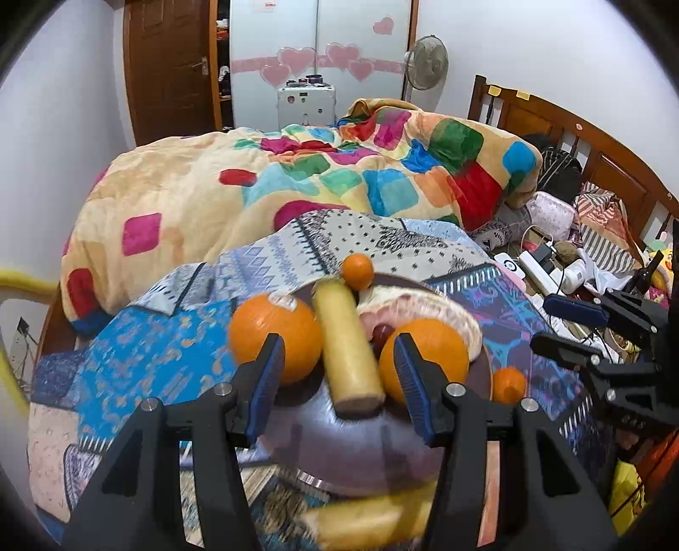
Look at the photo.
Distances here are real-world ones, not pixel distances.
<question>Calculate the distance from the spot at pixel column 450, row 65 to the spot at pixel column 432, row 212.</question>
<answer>Straight line: 1623 mm.</answer>
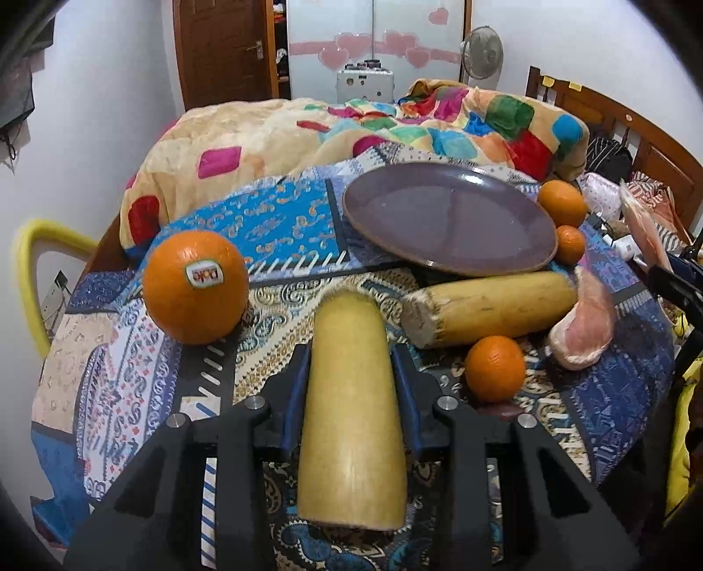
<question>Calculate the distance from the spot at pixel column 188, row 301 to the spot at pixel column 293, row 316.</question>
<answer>Straight line: 66 mm.</answer>
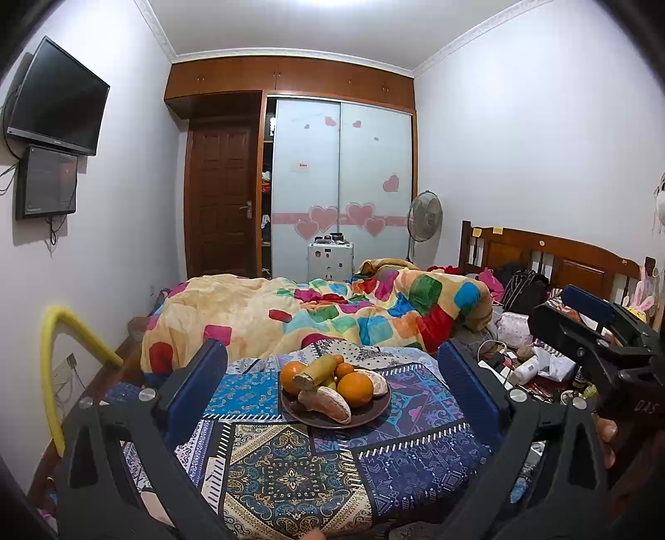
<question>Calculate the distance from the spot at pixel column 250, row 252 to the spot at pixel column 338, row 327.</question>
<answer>Straight line: 2052 mm.</answer>
